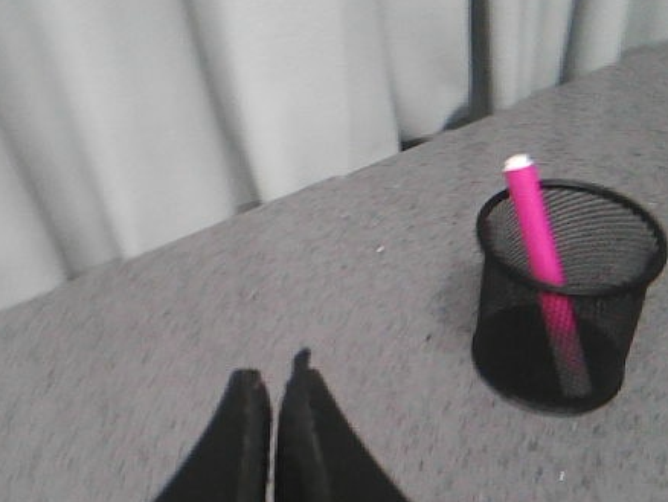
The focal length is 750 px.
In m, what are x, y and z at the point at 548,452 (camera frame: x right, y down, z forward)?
(0.108, 0.102, 0.401)

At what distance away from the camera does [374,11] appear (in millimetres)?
520

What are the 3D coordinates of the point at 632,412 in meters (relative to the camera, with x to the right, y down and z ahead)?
(0.156, 0.084, 0.419)

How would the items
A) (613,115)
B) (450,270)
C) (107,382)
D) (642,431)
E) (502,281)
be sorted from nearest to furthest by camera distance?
(502,281), (642,431), (107,382), (450,270), (613,115)

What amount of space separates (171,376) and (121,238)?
12.2 centimetres

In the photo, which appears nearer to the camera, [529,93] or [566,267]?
[566,267]

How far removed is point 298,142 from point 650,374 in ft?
0.894

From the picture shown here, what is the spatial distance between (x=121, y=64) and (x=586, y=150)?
14.30 inches

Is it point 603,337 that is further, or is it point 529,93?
point 529,93

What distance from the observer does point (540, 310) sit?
14.83 inches

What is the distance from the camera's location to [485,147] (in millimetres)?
610

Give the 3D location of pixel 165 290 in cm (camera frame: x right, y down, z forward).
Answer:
(-11.2, 2.7, 49.6)

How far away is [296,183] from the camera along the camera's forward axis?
0.574 m

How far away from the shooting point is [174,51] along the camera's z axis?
0.463 meters

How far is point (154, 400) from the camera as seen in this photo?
429mm

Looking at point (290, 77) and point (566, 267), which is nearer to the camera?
point (566, 267)

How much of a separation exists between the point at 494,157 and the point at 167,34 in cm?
27.8

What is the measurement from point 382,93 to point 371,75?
0.022 meters

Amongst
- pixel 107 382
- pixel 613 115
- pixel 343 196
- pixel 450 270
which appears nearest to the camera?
pixel 107 382

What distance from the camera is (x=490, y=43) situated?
0.639m

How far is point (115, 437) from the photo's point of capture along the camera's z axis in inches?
16.16

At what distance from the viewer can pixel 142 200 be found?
0.500 m

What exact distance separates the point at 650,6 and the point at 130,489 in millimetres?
627
